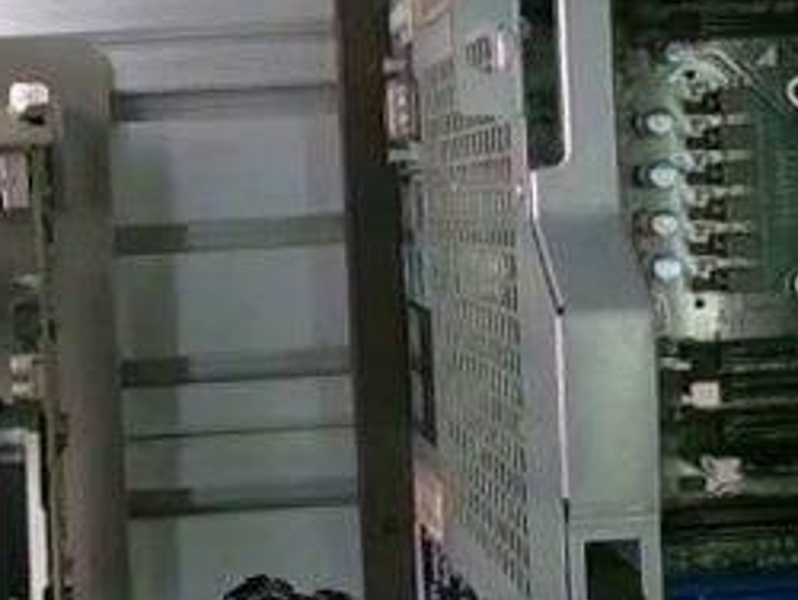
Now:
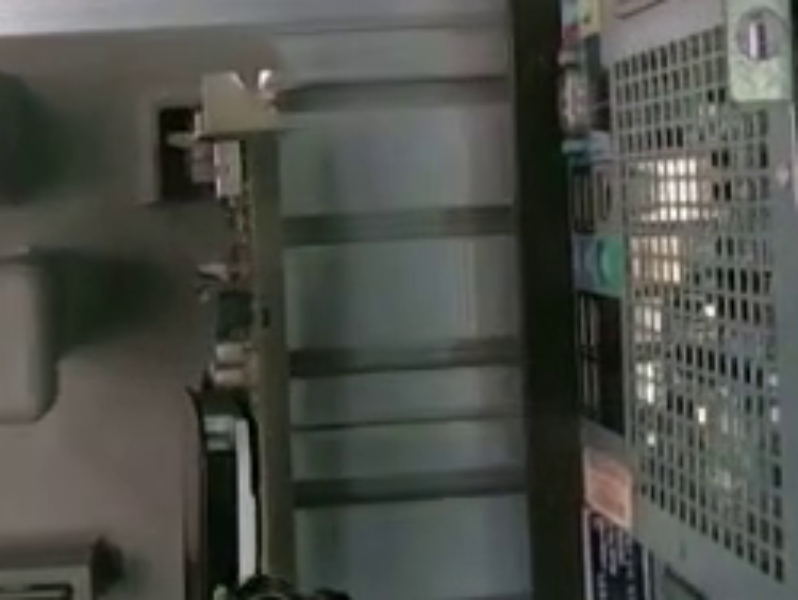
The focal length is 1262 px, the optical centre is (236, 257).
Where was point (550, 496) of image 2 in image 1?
[381, 508]
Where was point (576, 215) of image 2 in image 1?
[404, 225]
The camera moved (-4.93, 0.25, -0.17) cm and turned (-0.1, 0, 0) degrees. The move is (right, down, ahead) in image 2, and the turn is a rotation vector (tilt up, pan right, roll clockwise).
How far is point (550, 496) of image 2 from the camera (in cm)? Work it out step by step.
In image 1: (381, 508)
Lens distortion: small
Corrected for the turn = (381, 508) rotated by (0.1, 0, 0) degrees = (381, 506)
Disparity in x = 381 - 550 = -169 px
Pixels from centre = 381 - 236 = 145 px
Depth = (focal length · move right - pixels from centre · move ahead) / disparity = (1262 · (-4.93) - 145 · (-0.17)) / (-169) = (-6221.66 - (-24.65)) / (-169) = -6197.01 / (-169) = 36.7 cm
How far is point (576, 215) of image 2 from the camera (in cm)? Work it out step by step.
In image 1: (404, 225)
Lens distortion: small
Corrected for the turn = (404, 225) rotated by (0.1, 0, 0) degrees = (404, 223)
Disparity in x = 404 - 576 = -172 px
Pixels from centre = 404 - 236 = 168 px
Depth = (focal length · move right - pixels from centre · move ahead) / disparity = (1262 · (-4.93) - 168 · (-0.17)) / (-172) = (-6221.66 - (-28.56)) / (-172) = -6193.1 / (-172) = 36.0 cm
